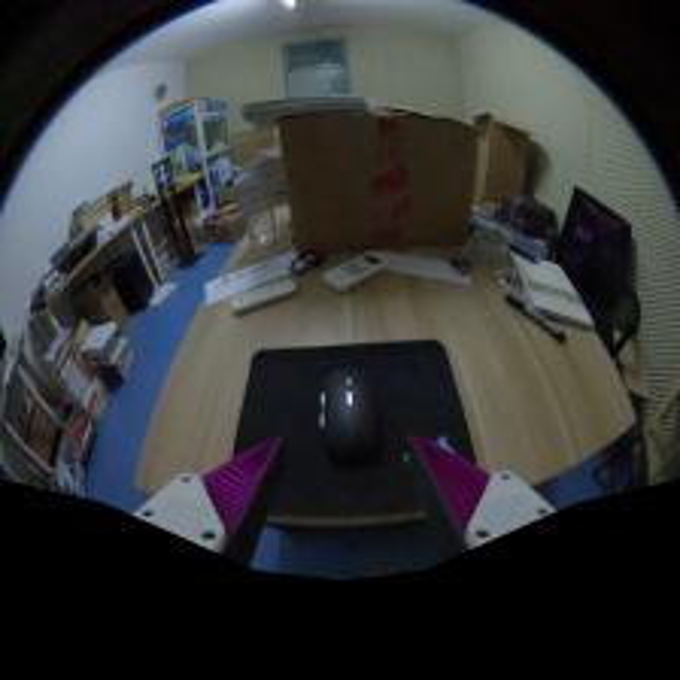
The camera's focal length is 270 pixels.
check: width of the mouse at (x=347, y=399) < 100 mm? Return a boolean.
True

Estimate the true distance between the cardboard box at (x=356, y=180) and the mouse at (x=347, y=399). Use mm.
Roughly 404 mm.

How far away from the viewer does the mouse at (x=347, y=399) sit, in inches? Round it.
Approximately 10 in.

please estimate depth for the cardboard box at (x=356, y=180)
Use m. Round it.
It's roughly 0.44 m from the lens.

